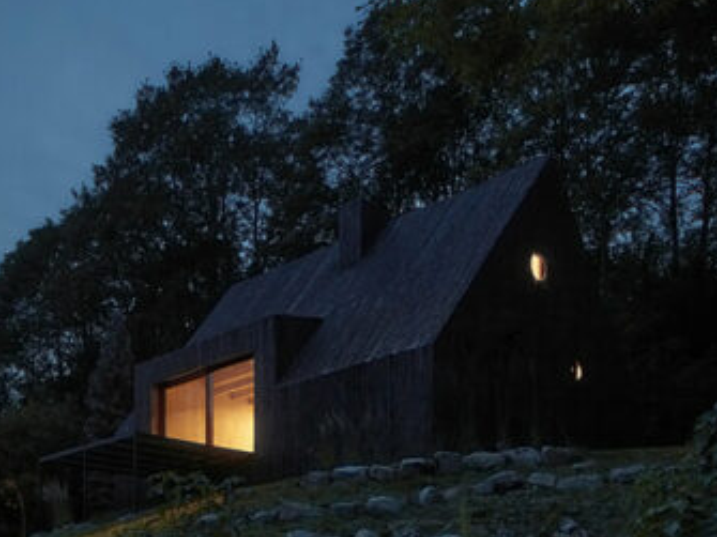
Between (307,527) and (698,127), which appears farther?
(698,127)

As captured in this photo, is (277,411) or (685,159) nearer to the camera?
(277,411)

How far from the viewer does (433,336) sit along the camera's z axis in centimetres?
1444

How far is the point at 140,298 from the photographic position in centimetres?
3004

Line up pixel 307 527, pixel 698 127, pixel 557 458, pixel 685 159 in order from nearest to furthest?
pixel 307 527, pixel 557 458, pixel 698 127, pixel 685 159

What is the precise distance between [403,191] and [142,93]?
8.44 m

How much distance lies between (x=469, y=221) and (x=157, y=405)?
6.91 m

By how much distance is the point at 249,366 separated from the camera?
18421 mm

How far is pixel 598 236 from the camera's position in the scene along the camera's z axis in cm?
2361

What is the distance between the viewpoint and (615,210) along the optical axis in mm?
22528

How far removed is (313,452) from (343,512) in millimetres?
6197

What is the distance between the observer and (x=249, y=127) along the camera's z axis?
30.7 meters

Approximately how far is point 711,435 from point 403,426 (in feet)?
34.2

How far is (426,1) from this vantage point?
7091 mm

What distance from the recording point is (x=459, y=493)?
988 centimetres

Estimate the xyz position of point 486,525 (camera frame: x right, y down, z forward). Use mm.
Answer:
(827, 1679, 7263)

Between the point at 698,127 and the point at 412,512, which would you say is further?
the point at 698,127

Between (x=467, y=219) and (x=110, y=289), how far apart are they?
52.2ft

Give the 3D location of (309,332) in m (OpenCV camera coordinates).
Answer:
(-0.82, 1.04, 17.48)

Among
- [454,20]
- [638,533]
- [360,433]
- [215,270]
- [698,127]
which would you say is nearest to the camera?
[638,533]

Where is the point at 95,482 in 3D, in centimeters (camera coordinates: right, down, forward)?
(-493, 400, 1979)

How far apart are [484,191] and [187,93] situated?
15.2 metres

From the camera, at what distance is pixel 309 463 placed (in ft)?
52.0
